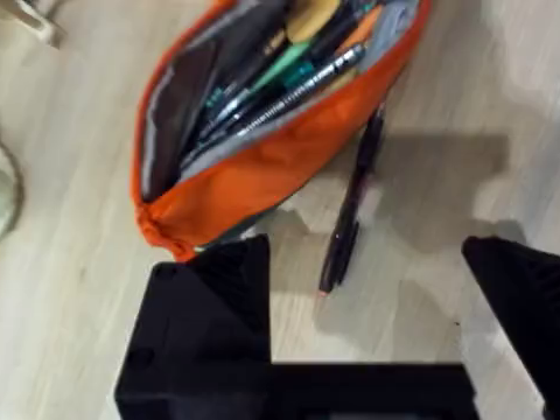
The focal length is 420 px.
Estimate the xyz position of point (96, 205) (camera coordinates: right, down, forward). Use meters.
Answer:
(-0.151, -0.003, 0.346)

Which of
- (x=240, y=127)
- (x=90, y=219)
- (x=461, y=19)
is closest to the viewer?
(x=240, y=127)

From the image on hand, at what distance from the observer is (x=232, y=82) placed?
0.950 feet

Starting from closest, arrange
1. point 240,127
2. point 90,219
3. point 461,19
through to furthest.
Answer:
point 240,127 → point 461,19 → point 90,219

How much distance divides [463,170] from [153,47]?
0.829 feet

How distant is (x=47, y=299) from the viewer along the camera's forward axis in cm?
35.4

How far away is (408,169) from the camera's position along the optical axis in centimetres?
30.0

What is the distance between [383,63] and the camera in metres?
0.218

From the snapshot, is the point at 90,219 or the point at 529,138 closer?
the point at 529,138

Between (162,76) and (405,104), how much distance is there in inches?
6.63

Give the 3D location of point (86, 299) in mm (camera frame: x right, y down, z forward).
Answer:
(-160, 74, 347)

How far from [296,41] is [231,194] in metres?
0.112

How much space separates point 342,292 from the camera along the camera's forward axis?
1.010 ft

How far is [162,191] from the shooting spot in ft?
0.829

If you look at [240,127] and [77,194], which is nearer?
[240,127]

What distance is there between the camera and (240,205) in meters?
0.273

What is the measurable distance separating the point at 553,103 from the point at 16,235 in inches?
16.65

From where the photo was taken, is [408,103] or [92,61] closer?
[408,103]

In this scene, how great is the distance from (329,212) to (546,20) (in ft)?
0.625

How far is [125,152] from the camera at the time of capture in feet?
1.121

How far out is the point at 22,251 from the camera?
0.359 metres

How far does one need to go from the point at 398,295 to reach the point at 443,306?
0.031 meters

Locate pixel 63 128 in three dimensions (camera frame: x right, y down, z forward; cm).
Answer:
(-18.1, -6.8, 35.3)
